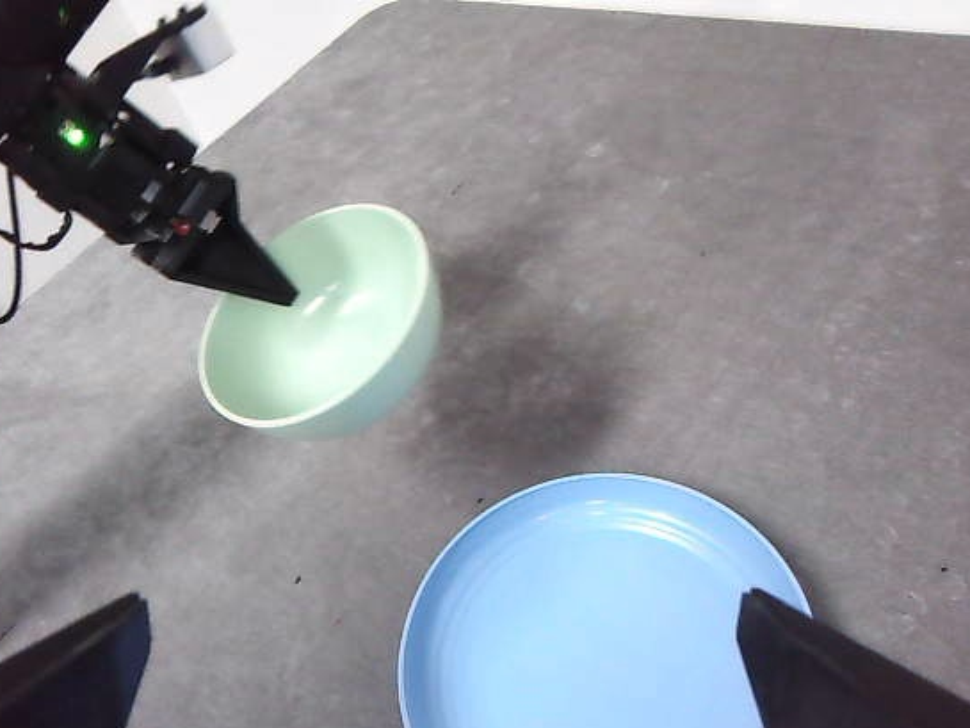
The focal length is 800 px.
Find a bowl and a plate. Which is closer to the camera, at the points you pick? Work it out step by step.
Bowl: pixel (326, 324), depth ≈ 47.6 cm
Plate: pixel (598, 661), depth ≈ 40.1 cm
Compare the depths: 40.1 < 47.6
Closer: plate
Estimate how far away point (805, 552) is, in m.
0.412
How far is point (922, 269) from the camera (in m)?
0.497
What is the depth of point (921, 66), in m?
0.614
